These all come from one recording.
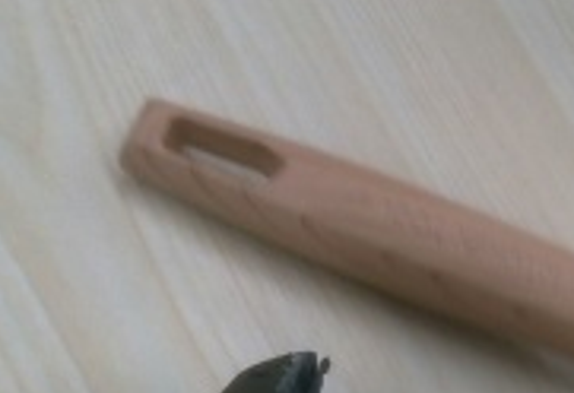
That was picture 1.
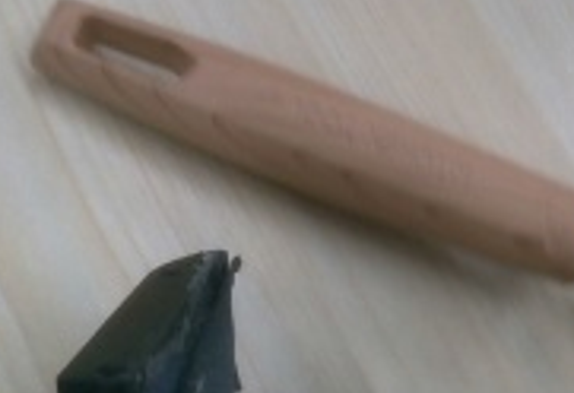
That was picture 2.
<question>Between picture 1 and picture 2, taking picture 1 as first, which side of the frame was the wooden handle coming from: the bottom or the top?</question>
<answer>The bottom.</answer>
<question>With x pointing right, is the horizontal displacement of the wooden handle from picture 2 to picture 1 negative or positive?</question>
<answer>Positive.</answer>
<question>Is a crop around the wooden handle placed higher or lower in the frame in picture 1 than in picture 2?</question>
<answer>Lower.</answer>
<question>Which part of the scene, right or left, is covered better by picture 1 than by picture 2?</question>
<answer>Left.</answer>
